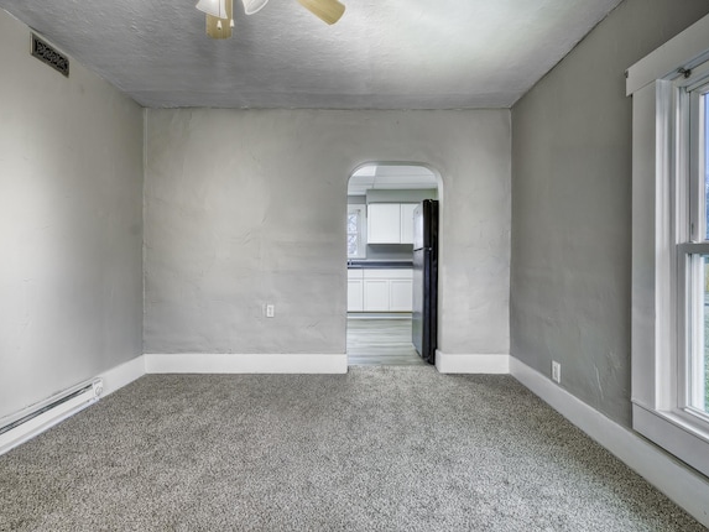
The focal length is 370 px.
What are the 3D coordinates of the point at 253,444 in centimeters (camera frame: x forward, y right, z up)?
(188, -52, -91)

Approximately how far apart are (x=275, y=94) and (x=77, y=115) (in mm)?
1315

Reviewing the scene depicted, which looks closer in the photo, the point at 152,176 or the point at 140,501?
the point at 140,501

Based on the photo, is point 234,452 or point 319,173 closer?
point 234,452

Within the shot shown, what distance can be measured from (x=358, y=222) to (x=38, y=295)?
549cm

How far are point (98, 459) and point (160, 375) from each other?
1373 millimetres

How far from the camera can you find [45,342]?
210 centimetres

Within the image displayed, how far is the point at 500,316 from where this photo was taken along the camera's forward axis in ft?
10.4

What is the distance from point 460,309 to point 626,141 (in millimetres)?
1752

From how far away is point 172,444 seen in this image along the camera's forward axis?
1.88 metres

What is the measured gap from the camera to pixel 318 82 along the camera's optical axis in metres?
2.63

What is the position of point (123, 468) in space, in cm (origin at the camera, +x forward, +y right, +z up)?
(166, -105, -92)

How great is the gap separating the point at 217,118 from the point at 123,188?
0.94 m

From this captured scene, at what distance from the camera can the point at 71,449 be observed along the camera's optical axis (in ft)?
6.02

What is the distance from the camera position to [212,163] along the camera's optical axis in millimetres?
3118

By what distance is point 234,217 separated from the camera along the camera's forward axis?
3.14 metres

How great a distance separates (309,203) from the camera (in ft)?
10.4

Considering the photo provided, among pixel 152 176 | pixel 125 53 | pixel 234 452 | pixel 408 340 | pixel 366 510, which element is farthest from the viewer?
pixel 408 340

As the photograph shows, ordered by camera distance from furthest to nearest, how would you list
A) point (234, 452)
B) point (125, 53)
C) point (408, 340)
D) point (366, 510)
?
point (408, 340) → point (125, 53) → point (234, 452) → point (366, 510)

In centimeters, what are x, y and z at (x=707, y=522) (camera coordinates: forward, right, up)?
(131, 123, -90)

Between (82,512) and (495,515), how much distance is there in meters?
1.53

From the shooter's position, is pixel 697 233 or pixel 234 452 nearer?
pixel 697 233

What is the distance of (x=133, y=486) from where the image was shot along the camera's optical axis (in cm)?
152
